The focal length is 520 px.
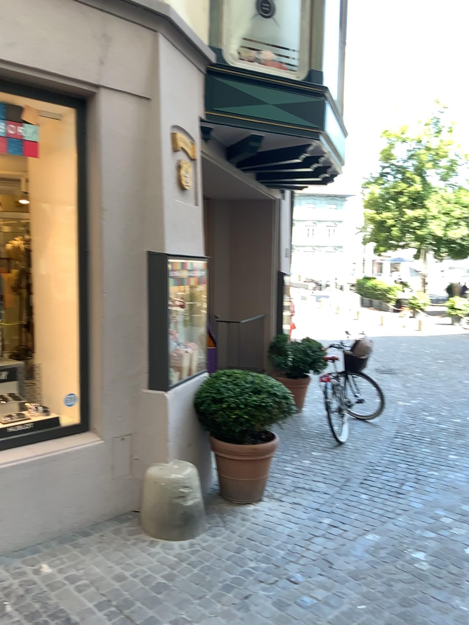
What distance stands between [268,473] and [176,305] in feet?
5.70

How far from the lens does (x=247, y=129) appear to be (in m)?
4.55

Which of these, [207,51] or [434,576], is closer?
[434,576]

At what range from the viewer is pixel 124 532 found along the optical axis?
343 cm

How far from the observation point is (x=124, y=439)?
365 centimetres

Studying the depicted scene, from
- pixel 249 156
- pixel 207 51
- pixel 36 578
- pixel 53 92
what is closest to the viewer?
pixel 36 578

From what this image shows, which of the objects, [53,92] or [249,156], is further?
[249,156]

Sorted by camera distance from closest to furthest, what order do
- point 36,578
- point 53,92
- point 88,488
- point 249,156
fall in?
point 36,578 < point 53,92 < point 88,488 < point 249,156

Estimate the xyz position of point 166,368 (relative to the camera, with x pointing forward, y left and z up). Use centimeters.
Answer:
(372, 50, -41)

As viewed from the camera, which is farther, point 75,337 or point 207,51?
point 207,51

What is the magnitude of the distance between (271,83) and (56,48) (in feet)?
7.01

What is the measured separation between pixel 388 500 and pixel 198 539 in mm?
1605

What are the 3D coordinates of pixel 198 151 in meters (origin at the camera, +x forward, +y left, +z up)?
(4.20, 0.30, 1.28)

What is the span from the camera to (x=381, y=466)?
189 inches

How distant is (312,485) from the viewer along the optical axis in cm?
436

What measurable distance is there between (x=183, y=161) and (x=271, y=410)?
6.55 ft

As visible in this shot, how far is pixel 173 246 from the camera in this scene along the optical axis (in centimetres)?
378

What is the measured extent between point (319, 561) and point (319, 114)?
3831mm

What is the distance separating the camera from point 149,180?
3.56m

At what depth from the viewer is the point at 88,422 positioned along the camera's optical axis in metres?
3.57

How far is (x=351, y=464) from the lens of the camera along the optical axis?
486 centimetres

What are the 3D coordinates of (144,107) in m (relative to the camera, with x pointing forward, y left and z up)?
(3.53, 0.62, 1.38)

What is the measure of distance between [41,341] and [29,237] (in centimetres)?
80
